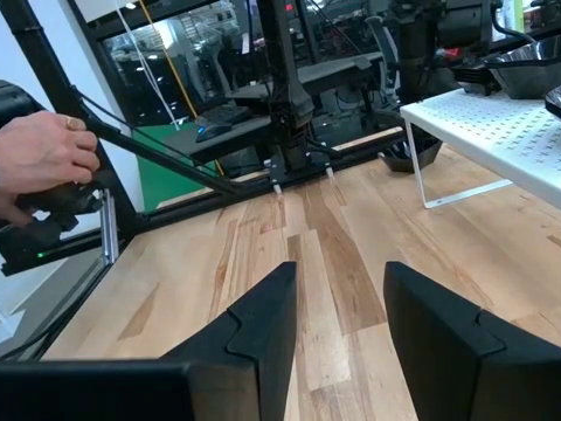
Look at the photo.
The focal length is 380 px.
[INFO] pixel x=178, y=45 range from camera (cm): 347
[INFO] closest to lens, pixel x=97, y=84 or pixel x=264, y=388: pixel x=264, y=388
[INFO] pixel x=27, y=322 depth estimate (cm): 57
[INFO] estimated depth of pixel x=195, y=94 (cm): 360
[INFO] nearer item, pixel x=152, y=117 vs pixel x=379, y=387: pixel x=379, y=387
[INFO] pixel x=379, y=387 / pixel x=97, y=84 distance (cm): 380
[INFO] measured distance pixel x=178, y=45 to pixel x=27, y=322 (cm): 337
